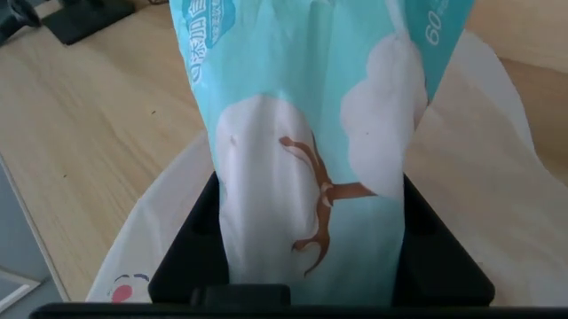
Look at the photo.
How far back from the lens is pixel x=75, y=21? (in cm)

64.4 centimeters

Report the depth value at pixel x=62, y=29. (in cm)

62.6 centimeters

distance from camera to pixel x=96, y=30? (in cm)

61.3 centimeters

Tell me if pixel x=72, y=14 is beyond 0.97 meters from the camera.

nope

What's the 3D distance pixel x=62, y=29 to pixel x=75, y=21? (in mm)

35 millimeters

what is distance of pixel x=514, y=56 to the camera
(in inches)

12.4 inches

